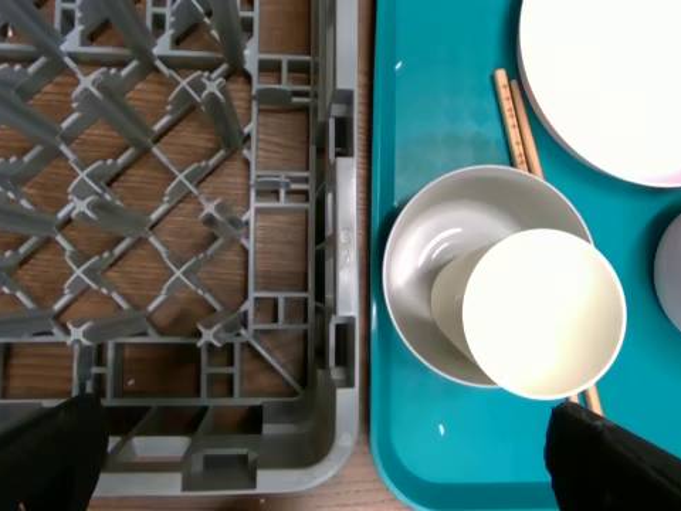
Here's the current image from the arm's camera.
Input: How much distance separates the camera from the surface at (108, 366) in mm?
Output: Its depth is about 256 mm.
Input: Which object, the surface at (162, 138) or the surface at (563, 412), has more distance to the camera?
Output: The surface at (162, 138) is further away.
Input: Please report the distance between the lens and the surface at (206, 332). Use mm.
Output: Around 262 mm.
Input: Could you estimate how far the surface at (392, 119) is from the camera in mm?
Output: It's roughly 297 mm from the lens.
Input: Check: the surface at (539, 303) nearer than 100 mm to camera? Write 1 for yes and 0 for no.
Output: 0
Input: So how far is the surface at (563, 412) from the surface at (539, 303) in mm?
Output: Just about 130 mm.
